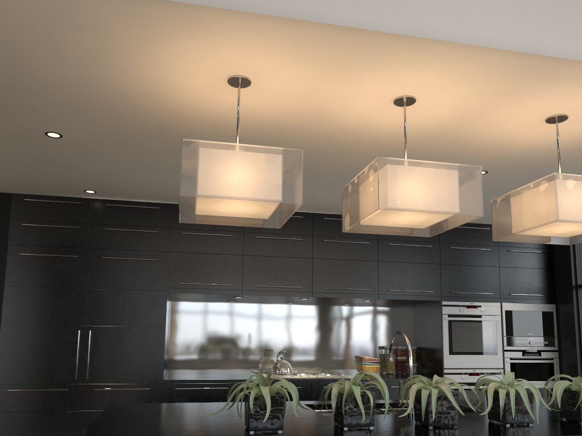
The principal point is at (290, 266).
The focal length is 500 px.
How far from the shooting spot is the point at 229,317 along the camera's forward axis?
5577 mm

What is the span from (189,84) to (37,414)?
11.1ft

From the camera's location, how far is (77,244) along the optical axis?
185 inches

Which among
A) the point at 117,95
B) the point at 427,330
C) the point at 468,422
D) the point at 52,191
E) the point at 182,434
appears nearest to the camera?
the point at 182,434

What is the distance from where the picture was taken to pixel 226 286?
4.93 m

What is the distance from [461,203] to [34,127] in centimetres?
260

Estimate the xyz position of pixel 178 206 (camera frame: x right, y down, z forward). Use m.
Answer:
(-1.11, -0.58, 4.93)

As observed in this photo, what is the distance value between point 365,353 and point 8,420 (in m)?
3.65

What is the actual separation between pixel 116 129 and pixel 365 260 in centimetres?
295

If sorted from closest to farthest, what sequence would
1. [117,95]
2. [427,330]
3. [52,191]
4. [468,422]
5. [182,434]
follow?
[182,434], [468,422], [117,95], [52,191], [427,330]

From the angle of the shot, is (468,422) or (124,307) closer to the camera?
(468,422)

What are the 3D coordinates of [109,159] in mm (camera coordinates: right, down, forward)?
(-1346, -790, 3730)

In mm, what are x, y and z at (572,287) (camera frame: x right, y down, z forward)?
(3069, 235, 5479)

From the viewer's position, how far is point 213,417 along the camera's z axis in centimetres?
237

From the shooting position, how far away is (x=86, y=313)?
15.2 feet

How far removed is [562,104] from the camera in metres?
2.75

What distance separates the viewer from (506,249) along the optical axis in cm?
564

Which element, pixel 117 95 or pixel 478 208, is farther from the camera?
pixel 117 95

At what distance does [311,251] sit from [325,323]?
3.46ft

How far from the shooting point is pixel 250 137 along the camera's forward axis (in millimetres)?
3277

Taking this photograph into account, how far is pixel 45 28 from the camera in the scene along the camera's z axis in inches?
83.9

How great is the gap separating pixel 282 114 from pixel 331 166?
3.15 feet

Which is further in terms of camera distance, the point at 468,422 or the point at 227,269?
the point at 227,269
